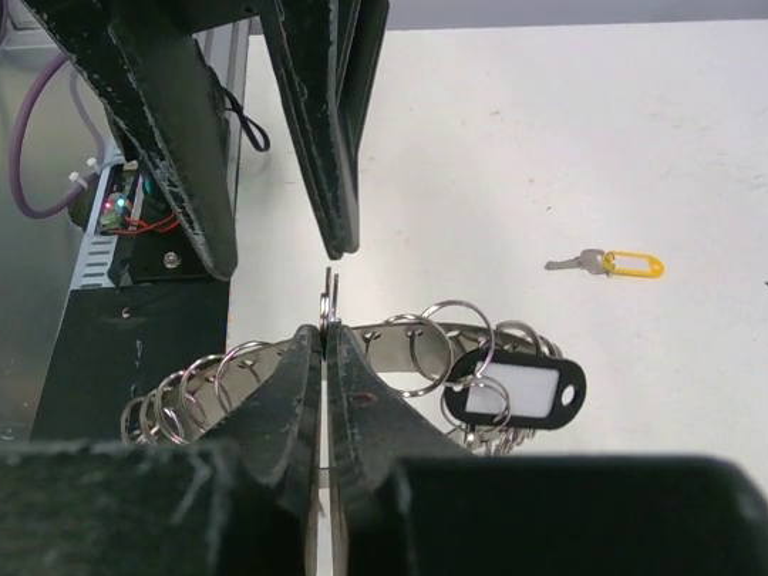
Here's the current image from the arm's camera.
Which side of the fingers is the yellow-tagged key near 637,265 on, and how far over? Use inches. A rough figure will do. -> 10 inches to the right
